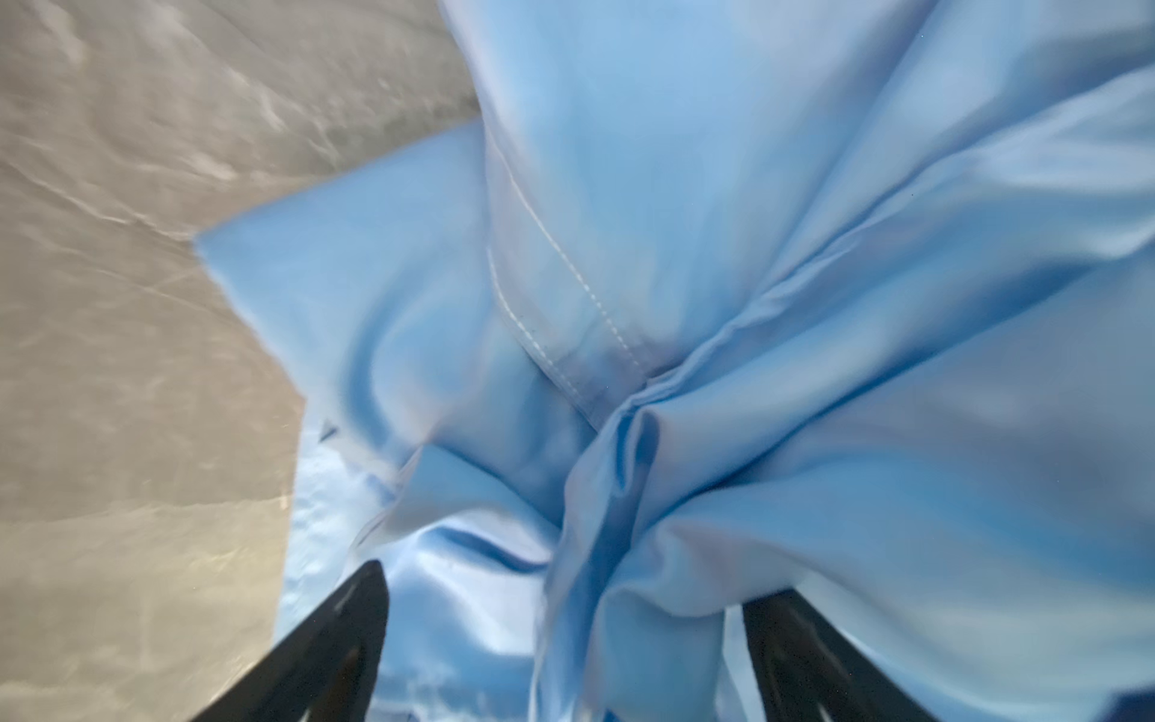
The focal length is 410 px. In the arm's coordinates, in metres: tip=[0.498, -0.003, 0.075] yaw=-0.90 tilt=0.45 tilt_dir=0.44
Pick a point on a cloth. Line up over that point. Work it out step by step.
Cloth: pixel (716, 334)
Where the gripper would land: (554, 544)
Error right in the picture: about 0.044 m
Error up in the picture: about 0.054 m
Picture right, in the arm's axes = (cos(yaw), sin(yaw)) = (cos(-0.90), sin(-0.90)) = (0.622, -0.783)
Picture up, in the arm's axes = (-sin(yaw), cos(yaw)) = (0.783, 0.622)
Move = error right * picture right + error up * picture up = 0.044 * (0.622, -0.783) + 0.054 * (0.783, 0.622) = (0.070, -0.001) m
Target = tip + move = (0.498, -0.003) + (0.070, -0.001) = (0.568, -0.004) m
Length of the move = sqrt(0.070^2 + (-0.001)^2) = 0.070 m
Lined up before moving (within 0.02 m)? 0.070 >= 0.02, so no
